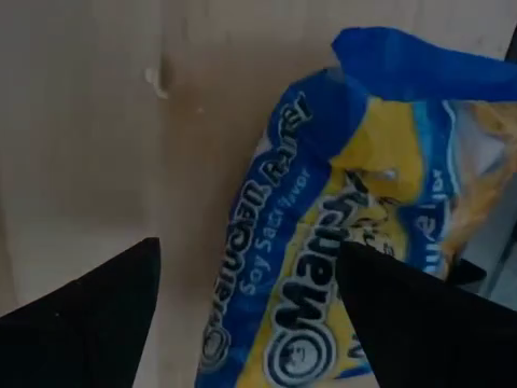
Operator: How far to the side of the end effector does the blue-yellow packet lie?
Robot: right 1.6 in
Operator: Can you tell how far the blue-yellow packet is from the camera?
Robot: roughly 3.8 in
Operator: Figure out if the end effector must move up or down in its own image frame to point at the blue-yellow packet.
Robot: up
